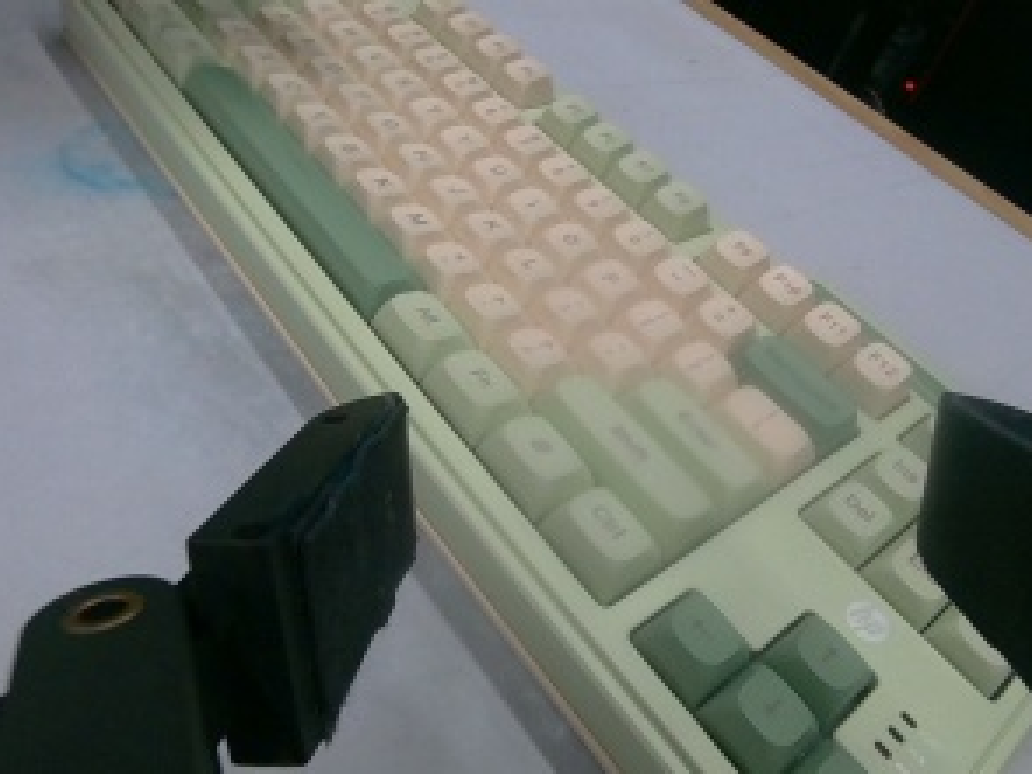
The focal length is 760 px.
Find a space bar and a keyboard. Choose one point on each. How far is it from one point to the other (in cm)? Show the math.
Space bar: pixel (355, 253), depth ≈ 19.6 cm
Keyboard: pixel (673, 411), depth ≈ 18.8 cm
Gap across the image ≈ 9.1 cm
Depth gap = 19.6 − 18.8 = 0.8 cm
Total distance = √(gap across the image² + depth gap²) = √(9.1² + 0.8²) = 9.1 cm
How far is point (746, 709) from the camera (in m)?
0.140
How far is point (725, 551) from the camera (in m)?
0.171
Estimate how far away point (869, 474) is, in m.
0.191
